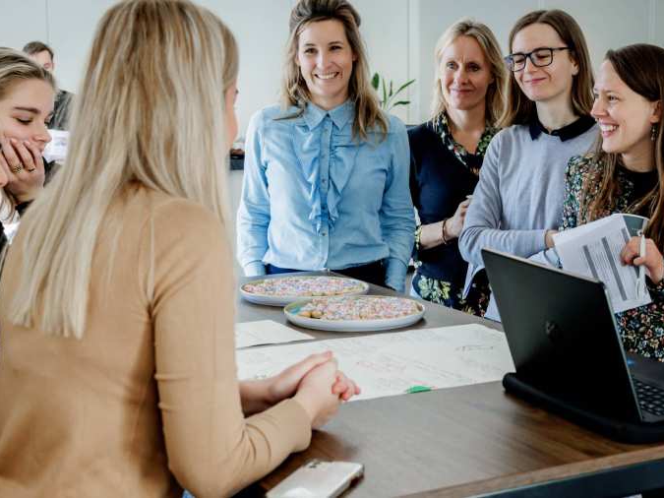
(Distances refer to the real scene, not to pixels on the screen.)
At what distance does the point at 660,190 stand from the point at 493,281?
2.16 ft

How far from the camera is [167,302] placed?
1.03 meters

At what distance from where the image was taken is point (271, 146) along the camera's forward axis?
2653 mm

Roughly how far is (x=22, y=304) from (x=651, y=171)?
147 cm

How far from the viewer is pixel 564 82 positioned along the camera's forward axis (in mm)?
2311

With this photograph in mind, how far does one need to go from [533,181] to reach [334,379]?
3.95 feet

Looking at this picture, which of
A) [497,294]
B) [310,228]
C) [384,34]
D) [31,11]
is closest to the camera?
[497,294]

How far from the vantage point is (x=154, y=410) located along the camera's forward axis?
1.10 m

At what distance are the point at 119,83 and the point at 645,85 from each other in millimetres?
1326

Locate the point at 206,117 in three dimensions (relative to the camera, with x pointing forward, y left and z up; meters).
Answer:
(1.13, 0.17, 0.17)

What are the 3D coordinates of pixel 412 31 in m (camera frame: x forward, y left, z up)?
(6.71, -0.63, 1.70)

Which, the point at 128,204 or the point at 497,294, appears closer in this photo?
the point at 128,204

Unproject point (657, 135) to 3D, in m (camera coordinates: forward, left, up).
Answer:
(1.97, -0.74, 0.26)

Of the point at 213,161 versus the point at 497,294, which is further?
the point at 497,294

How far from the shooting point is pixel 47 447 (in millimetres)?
1081

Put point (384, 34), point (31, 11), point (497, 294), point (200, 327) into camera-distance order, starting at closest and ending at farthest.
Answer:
point (200, 327), point (497, 294), point (31, 11), point (384, 34)

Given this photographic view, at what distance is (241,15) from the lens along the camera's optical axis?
638 centimetres

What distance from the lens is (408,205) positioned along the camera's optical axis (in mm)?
2715

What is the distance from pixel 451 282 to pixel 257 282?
0.65 metres

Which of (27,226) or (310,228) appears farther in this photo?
(310,228)

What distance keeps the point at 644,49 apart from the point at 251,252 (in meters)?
1.31

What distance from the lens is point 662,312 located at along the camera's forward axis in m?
1.88

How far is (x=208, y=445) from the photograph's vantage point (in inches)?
40.6
